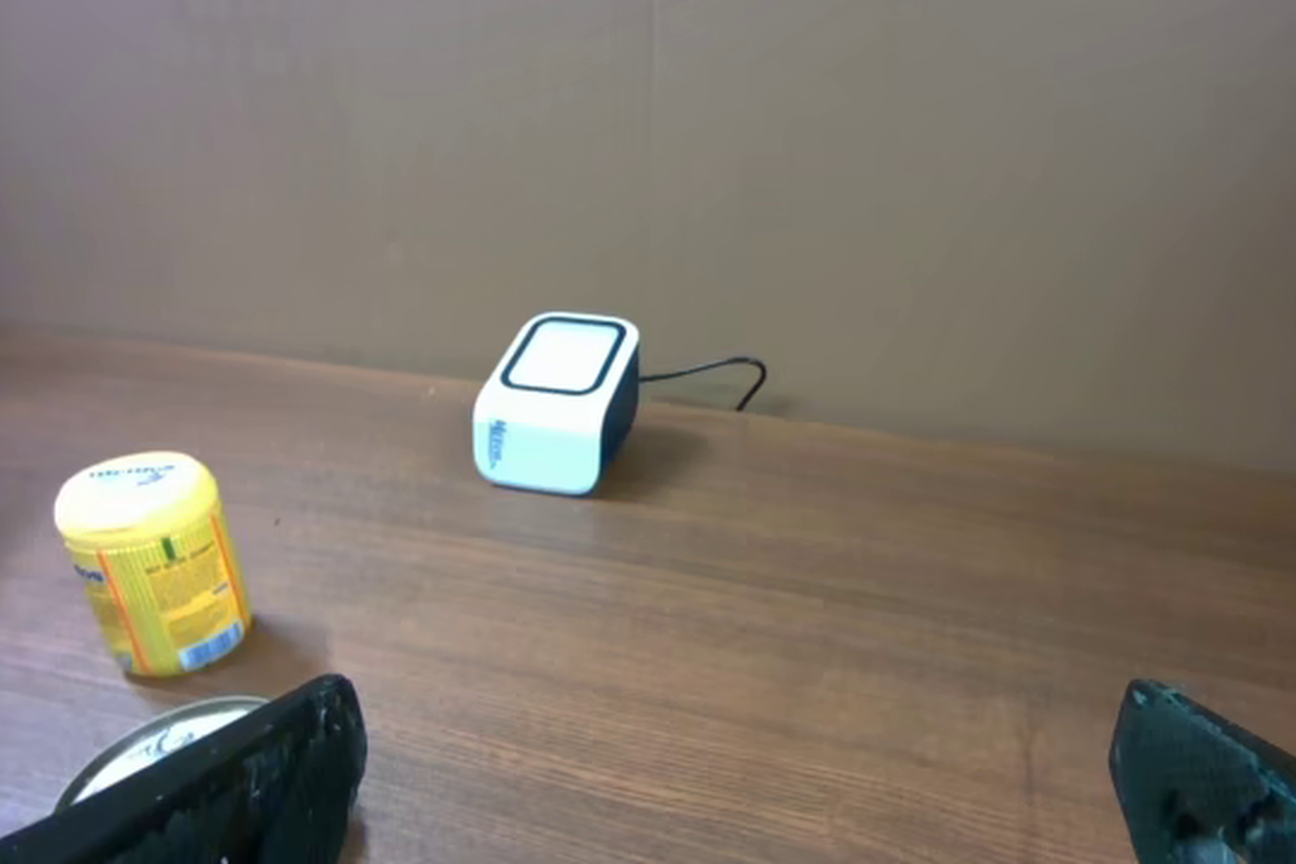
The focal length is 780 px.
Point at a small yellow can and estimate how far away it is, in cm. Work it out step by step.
Location: (135, 507)
Edges: (120, 456), (191, 670)
Apparent size = sqrt((191 - 120)^2 + (670 - 456)^2) = 225 px
True size: about 10.2 cm
Distance = focal length * true size / apparent size = 780 * 10.2 / 225 = 35.4 cm
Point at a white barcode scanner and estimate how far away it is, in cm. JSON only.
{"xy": [558, 404], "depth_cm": 50.6}
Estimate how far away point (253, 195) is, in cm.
68.5
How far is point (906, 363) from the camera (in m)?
0.626
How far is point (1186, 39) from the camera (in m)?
0.499
